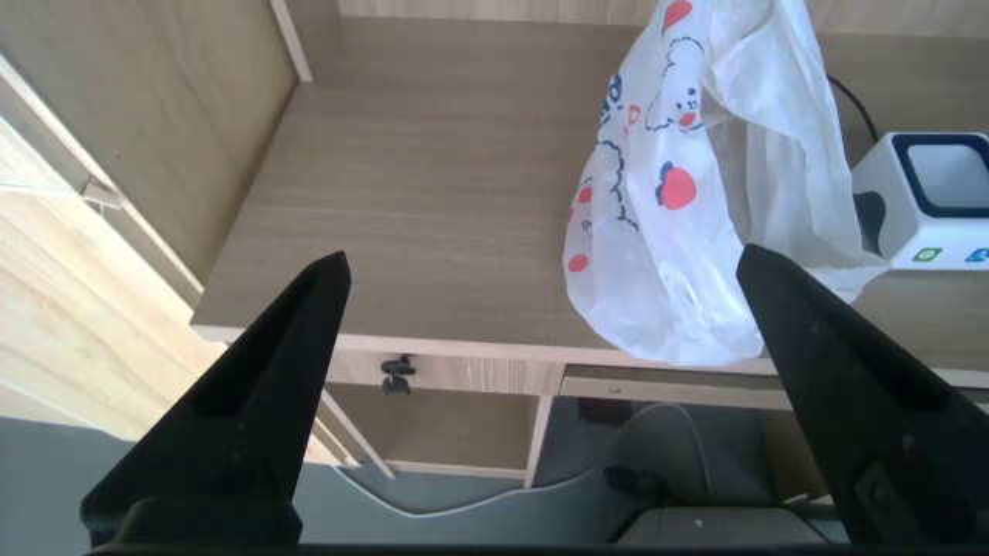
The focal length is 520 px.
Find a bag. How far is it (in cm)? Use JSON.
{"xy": [697, 184], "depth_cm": 32.0}
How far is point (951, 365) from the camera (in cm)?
40.9
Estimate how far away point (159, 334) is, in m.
0.55
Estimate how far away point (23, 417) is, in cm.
107.3
